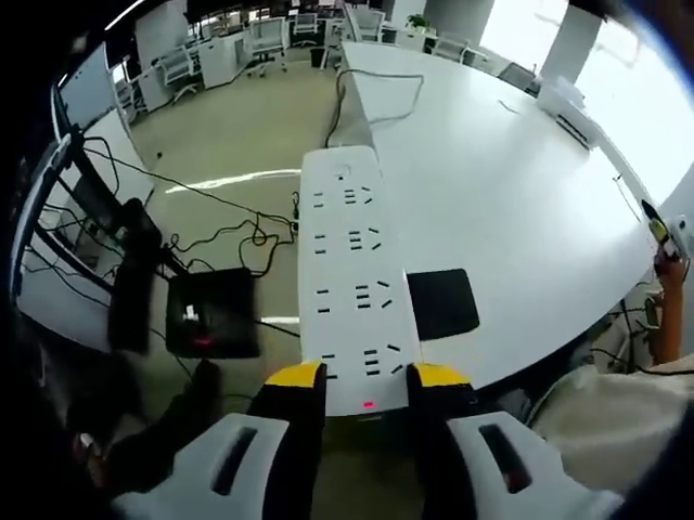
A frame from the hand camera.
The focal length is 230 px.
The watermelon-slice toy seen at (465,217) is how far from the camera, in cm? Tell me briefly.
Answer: I can't see the watermelon-slice toy here.
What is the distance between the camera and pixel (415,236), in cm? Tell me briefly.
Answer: I'd estimate 18.5 centimeters.
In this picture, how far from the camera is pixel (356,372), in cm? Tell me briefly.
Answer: Looks like 12.2 centimeters.
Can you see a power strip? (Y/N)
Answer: Y.
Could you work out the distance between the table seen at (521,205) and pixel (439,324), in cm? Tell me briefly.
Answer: Estimated: 20.2 centimeters.
